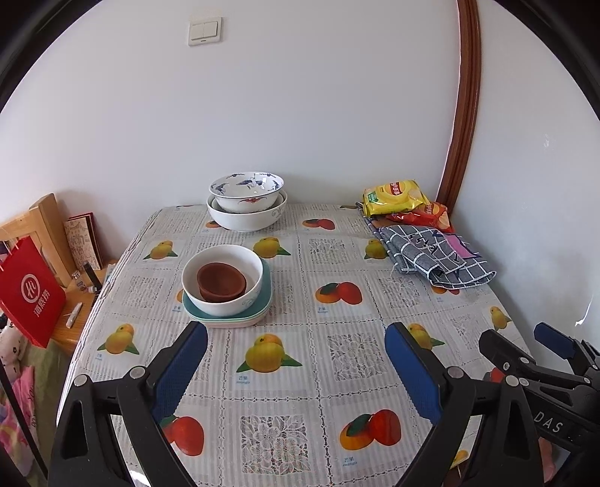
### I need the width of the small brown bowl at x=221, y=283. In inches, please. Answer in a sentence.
The width across the small brown bowl at x=221, y=283 works out to 2.8 inches.

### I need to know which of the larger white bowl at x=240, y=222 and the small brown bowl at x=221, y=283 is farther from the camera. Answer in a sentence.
Of the pair the larger white bowl at x=240, y=222 and the small brown bowl at x=221, y=283, the one farther out is the larger white bowl.

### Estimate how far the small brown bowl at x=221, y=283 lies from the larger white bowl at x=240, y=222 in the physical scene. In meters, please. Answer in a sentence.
The distance of the larger white bowl at x=240, y=222 from the small brown bowl at x=221, y=283 is about 0.191 meters.

